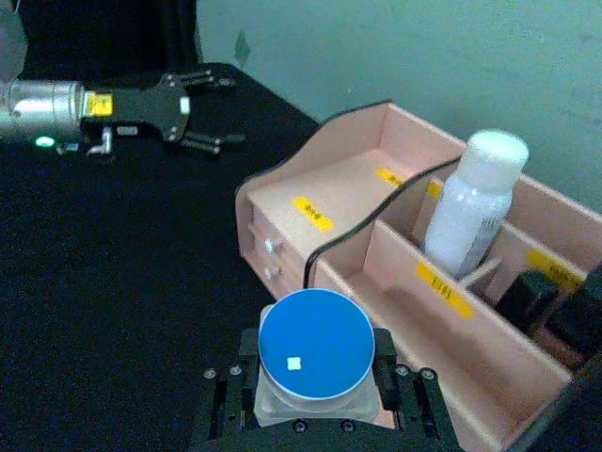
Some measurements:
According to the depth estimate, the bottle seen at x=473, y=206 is 23.7 centimetres from the camera.
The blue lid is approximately 4.5 centimetres in width.
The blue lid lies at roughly 14.0 centimetres from the camera.
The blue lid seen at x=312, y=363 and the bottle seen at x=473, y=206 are 15.8 centimetres apart.
